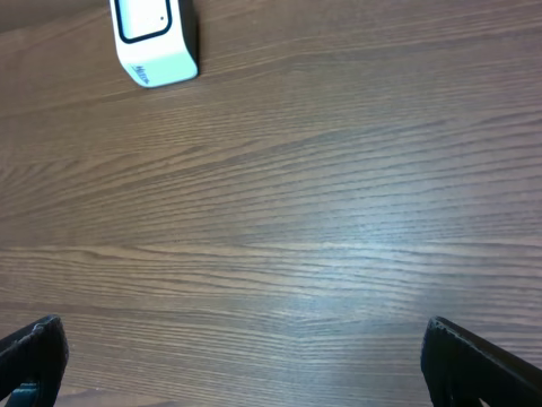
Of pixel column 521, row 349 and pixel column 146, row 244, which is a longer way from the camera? Pixel column 146, row 244.
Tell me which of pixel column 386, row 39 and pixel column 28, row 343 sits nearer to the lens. Pixel column 28, row 343.
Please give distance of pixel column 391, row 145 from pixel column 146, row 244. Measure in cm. 29 centimetres.
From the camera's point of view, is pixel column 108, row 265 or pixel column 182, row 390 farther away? Pixel column 108, row 265.
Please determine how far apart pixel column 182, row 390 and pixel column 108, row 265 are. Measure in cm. 17 centimetres.
